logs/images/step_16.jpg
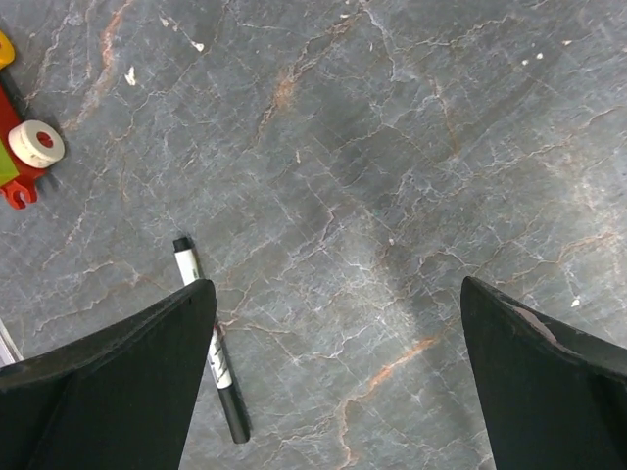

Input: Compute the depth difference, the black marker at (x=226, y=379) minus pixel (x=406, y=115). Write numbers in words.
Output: Six centimetres
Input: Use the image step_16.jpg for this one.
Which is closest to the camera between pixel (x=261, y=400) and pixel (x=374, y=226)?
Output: Pixel (x=374, y=226)
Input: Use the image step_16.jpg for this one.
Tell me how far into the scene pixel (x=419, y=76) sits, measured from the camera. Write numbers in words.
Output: Twenty-two centimetres
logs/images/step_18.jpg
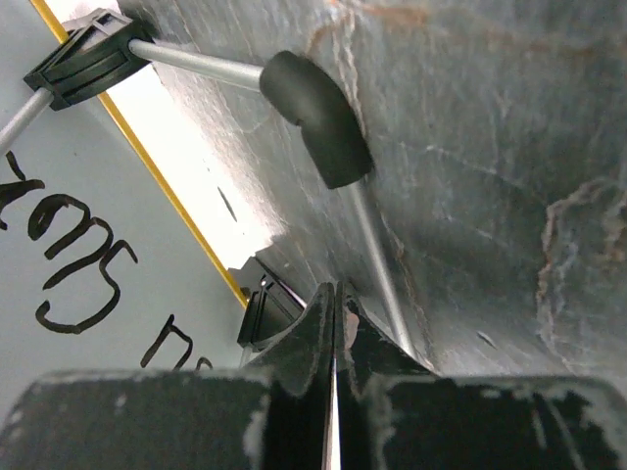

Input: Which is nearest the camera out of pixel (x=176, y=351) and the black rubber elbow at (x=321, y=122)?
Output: The black rubber elbow at (x=321, y=122)
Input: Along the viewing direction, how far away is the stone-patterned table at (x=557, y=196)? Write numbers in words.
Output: Five centimetres
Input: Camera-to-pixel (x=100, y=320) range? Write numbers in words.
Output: Sixteen centimetres
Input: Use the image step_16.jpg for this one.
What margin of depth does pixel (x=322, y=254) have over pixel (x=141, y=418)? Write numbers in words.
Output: Fifteen centimetres
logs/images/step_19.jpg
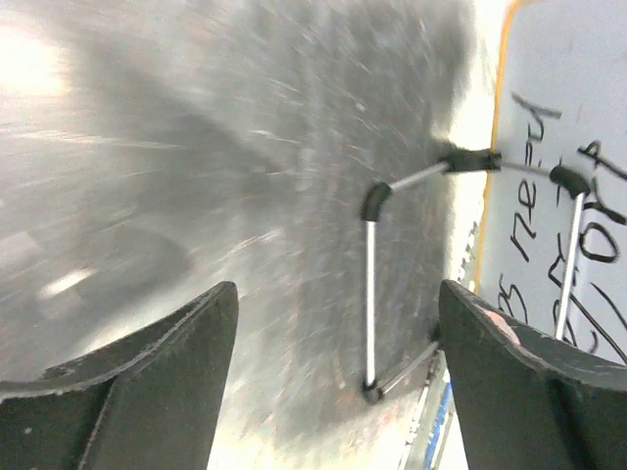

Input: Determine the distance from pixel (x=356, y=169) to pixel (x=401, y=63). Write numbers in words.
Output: Seven centimetres
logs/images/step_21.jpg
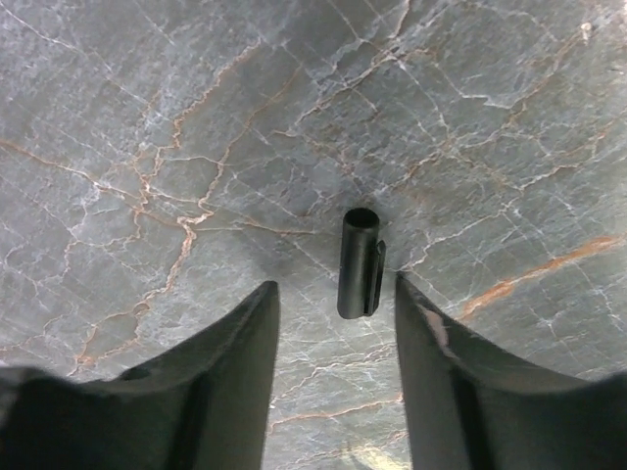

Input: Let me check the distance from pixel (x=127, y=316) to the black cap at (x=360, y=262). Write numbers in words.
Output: Eleven centimetres
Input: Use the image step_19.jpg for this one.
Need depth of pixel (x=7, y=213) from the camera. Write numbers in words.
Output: Eleven centimetres
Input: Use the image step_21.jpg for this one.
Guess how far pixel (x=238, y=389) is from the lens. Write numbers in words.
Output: Nine centimetres
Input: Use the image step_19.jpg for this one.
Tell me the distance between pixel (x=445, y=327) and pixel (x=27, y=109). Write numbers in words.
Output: Thirteen centimetres
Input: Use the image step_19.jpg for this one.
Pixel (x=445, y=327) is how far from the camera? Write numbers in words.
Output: Fourteen centimetres
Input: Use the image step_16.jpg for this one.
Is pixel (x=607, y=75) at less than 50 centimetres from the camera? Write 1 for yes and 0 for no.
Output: 1
